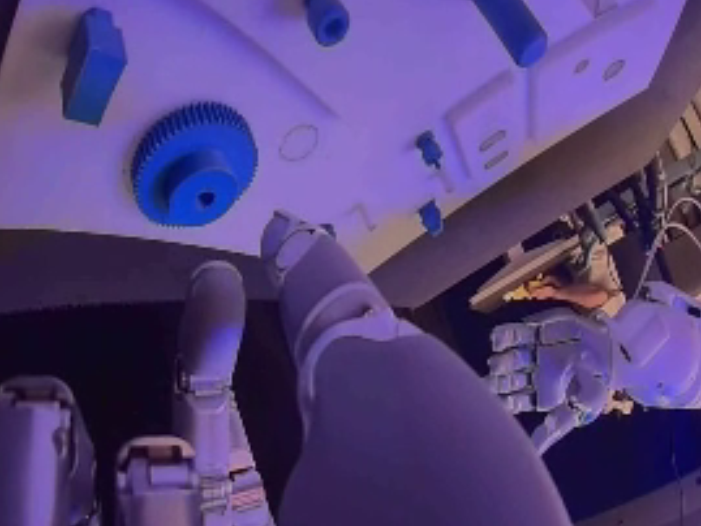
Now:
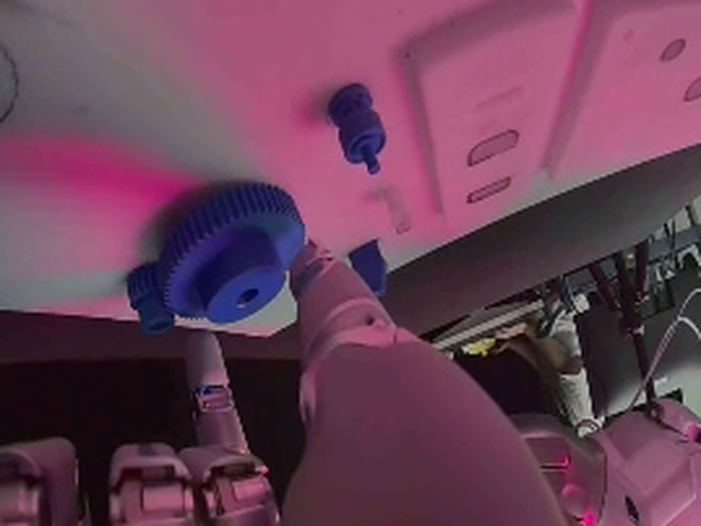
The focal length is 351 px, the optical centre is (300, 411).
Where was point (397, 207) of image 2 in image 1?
[445, 179]
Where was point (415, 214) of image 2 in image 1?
[456, 181]
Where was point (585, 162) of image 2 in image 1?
[554, 129]
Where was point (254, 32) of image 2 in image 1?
[393, 122]
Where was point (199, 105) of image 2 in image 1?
[368, 149]
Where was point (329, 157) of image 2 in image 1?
[415, 163]
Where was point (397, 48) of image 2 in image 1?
[442, 116]
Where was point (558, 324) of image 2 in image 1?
[595, 256]
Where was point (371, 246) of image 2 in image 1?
[431, 203]
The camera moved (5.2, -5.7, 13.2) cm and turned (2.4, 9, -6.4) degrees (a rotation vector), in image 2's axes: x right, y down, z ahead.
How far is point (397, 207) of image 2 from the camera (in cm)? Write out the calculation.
Same point in image 1: (445, 179)
Lens distortion: too large to triangulate
Depth ≈ 14.6 cm
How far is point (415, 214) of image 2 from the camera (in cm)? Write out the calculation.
Same point in image 1: (456, 181)
Lens distortion: too large to triangulate
Depth ≈ 17.4 cm
